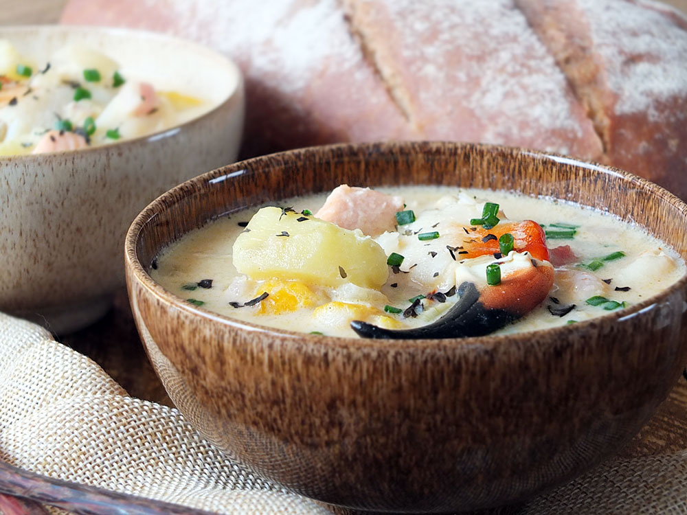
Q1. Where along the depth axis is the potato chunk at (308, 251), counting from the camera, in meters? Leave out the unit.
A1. 0.334

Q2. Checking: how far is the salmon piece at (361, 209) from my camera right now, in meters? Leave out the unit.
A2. 0.370

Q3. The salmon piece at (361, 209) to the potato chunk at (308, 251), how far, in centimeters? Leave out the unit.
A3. 3.9

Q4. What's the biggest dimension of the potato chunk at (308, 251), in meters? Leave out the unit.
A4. 0.037

